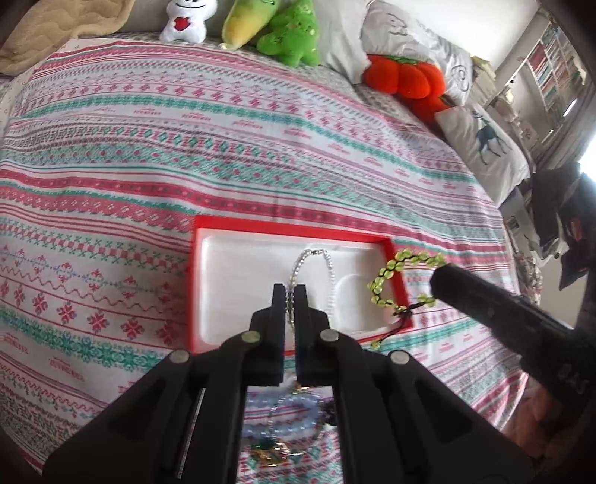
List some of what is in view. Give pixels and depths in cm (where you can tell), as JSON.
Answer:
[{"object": "plush toys", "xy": [287, 33]}, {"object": "bedspread", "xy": [223, 156], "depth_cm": 23.2}]

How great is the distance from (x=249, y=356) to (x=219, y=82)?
1.178 feet

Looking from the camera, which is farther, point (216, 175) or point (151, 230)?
point (216, 175)

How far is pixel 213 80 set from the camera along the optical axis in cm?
27.9

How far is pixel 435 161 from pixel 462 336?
364 millimetres

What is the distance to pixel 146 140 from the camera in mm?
194

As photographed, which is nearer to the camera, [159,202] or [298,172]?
[159,202]

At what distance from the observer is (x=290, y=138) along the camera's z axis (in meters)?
0.301

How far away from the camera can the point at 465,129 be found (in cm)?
56.2

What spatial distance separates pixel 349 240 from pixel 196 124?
222 mm

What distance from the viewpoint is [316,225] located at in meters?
0.250

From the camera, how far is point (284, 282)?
6.80 inches

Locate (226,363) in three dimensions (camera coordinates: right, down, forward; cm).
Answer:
(-2.0, 4.1, 6.3)

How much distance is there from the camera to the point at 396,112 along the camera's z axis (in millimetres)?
564

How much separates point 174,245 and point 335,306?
0.476ft

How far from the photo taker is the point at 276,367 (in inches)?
2.66

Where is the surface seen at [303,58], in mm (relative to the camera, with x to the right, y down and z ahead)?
(38, -446, 452)

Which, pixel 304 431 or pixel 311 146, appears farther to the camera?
pixel 311 146
